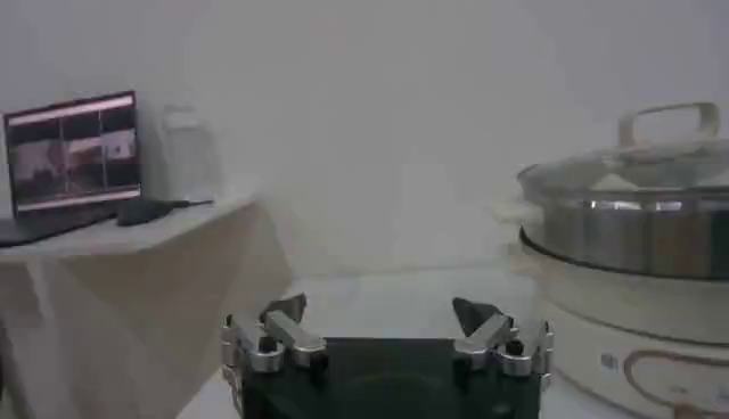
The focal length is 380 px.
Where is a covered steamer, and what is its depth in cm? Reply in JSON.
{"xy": [638, 229], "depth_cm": 29.9}
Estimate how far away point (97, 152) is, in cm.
84.8
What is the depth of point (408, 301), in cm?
66.5
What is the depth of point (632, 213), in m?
0.299
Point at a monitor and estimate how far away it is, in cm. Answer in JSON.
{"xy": [73, 154], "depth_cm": 86.2}
